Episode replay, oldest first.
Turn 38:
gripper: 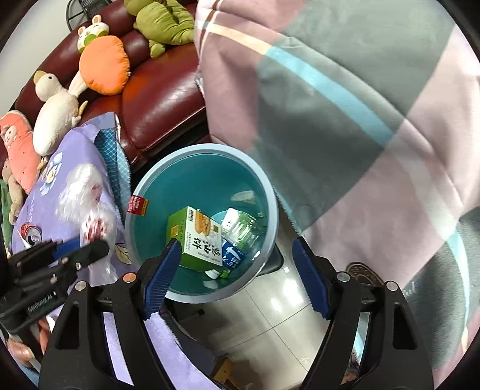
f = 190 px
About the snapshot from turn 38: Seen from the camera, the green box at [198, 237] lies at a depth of 12.6 inches.
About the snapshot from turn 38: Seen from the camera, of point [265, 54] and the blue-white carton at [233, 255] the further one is the blue-white carton at [233, 255].
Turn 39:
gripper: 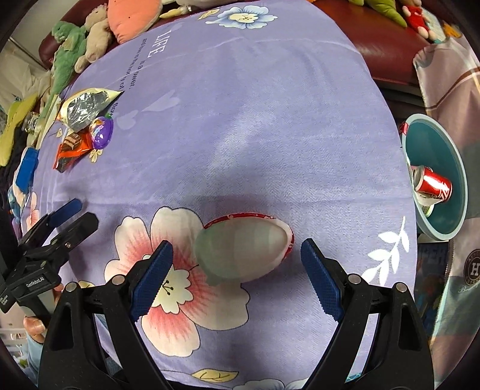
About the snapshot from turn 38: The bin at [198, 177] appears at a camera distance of 13.3 inches.
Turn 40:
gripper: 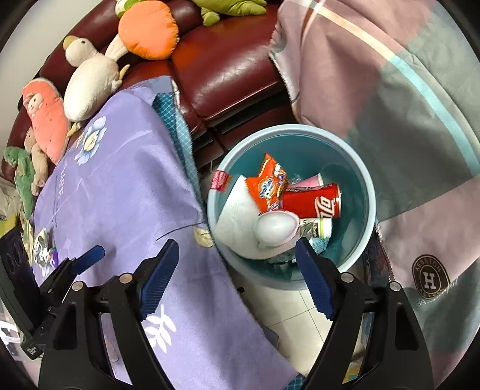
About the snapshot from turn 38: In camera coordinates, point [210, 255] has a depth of 12.8 inches.
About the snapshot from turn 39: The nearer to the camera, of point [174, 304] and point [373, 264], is point [373, 264].
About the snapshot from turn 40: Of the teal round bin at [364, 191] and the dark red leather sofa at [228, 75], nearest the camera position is the teal round bin.
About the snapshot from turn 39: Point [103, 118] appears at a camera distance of 8.4 inches.
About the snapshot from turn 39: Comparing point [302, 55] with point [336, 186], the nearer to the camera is point [336, 186].
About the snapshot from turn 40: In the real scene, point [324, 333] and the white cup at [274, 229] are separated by 22.3 inches, point to point.
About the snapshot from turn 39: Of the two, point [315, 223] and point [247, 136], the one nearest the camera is point [315, 223].
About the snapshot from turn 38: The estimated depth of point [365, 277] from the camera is 5.5 inches.
